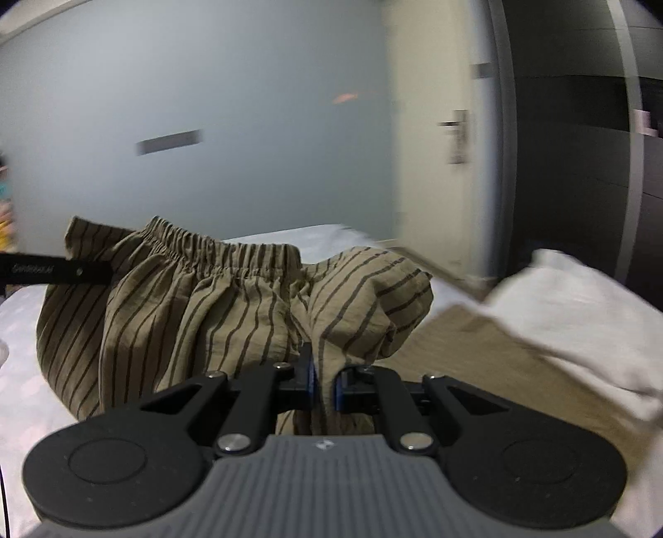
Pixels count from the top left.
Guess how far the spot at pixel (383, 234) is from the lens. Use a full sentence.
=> Along the camera's viewing axis, the spot at pixel (383, 234) is 2492 millimeters out.
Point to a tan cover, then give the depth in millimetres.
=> (489, 355), 296 millimeters
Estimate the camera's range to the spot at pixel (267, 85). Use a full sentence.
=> In this image, the depth of the spot at pixel (267, 85) is roughly 1795 millimeters.
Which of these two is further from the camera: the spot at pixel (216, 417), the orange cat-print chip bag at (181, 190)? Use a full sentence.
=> I can't tell, because I don't see any orange cat-print chip bag.
